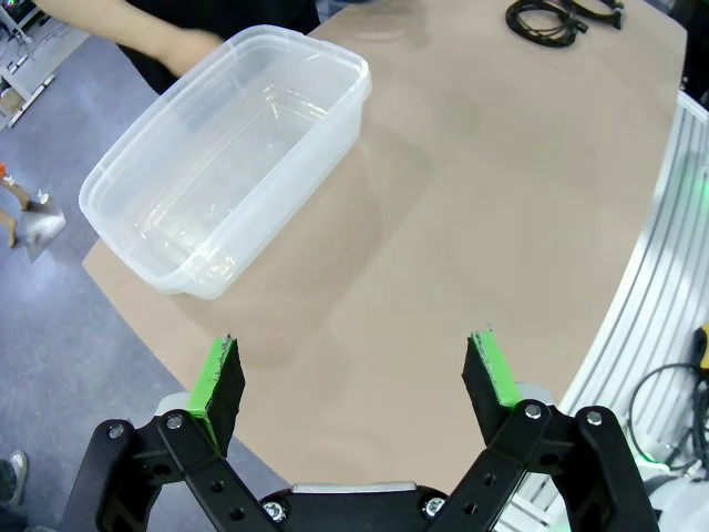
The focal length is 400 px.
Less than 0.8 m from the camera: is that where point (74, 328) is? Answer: no
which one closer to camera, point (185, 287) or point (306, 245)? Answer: point (185, 287)
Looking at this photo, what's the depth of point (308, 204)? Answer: about 0.478 m
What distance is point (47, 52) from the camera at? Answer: about 2.306 m
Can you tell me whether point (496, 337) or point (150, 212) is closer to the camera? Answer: point (496, 337)
